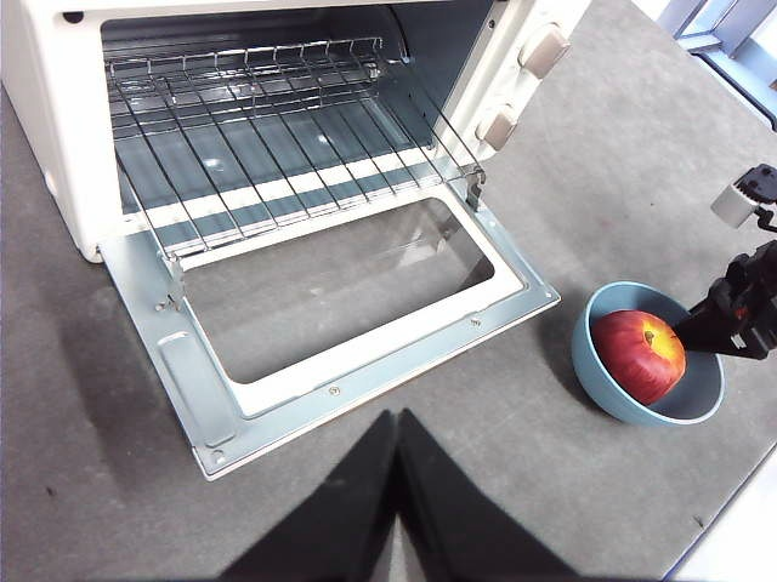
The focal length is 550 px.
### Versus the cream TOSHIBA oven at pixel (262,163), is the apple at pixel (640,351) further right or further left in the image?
right

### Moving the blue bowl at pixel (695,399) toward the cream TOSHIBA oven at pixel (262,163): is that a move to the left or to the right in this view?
left

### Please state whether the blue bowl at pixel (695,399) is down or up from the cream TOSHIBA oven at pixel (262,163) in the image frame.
down

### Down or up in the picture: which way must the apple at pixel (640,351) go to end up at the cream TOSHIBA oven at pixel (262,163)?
up

